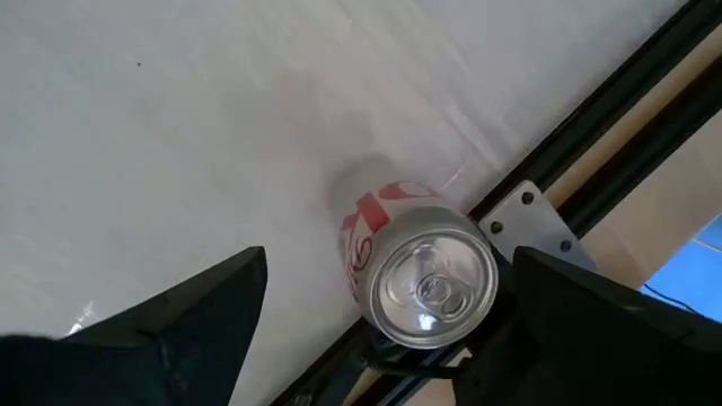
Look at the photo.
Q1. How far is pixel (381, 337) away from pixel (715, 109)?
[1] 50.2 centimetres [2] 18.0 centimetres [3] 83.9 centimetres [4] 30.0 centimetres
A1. [4]

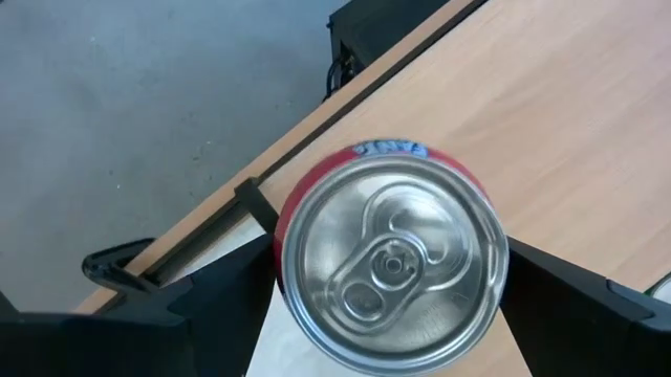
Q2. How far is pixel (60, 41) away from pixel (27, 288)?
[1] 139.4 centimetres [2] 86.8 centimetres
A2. [2]

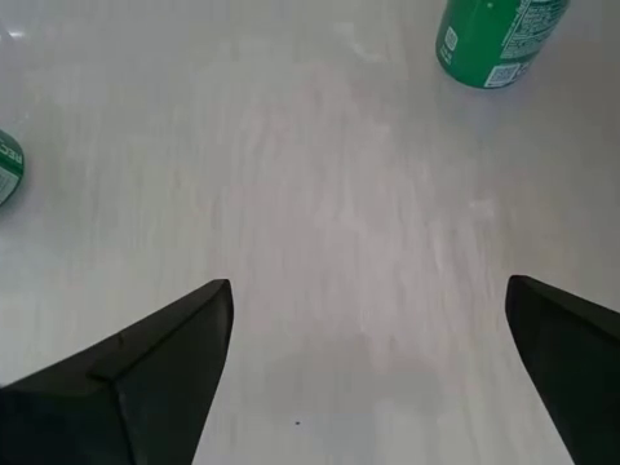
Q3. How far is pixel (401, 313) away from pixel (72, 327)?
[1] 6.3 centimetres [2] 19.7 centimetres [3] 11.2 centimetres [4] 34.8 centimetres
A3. [2]

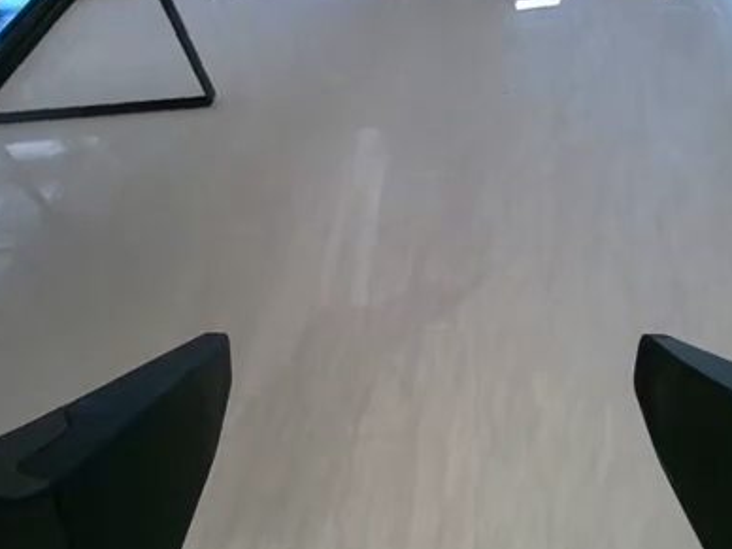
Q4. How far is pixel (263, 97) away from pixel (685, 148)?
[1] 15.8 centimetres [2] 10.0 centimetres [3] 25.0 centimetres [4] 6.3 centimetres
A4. [3]

